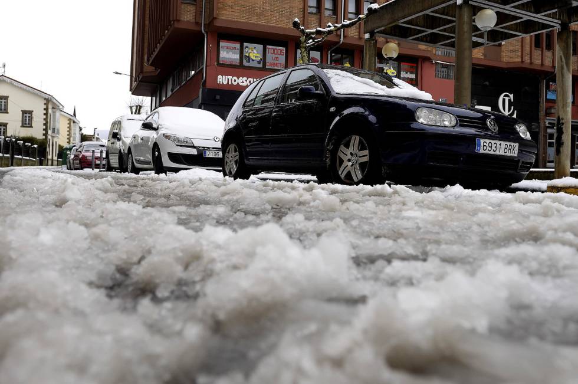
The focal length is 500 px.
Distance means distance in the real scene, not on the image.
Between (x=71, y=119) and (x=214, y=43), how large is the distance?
6430 centimetres

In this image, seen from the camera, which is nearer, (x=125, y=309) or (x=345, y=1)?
(x=125, y=309)

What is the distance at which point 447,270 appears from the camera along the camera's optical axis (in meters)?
1.32

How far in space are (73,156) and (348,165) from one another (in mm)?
19061

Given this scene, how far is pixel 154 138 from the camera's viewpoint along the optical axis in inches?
364

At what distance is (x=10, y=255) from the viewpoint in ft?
4.52

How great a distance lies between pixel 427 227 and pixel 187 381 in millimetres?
1547

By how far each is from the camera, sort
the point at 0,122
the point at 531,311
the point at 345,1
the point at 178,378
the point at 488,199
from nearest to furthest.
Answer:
the point at 178,378 → the point at 531,311 → the point at 488,199 → the point at 345,1 → the point at 0,122

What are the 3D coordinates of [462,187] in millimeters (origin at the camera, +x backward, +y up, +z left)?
(-4809, 46, -1677)

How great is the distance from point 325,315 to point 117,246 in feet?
2.72

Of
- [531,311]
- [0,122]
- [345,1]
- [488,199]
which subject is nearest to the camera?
[531,311]

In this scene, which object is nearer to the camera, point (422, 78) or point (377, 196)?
point (377, 196)

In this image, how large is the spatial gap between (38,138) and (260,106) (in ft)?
189

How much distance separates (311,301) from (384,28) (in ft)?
34.9

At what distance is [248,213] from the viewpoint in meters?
2.60

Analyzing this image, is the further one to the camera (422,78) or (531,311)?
(422,78)

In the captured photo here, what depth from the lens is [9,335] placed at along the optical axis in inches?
33.1

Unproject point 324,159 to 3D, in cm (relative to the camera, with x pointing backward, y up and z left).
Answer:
(-529, 34, -38)

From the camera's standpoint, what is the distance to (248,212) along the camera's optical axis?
2627 millimetres

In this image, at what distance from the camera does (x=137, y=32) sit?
118 feet

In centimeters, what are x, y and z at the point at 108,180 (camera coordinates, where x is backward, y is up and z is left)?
(-505, 12, 183)

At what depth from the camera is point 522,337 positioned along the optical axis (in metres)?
0.90

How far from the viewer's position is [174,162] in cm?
878
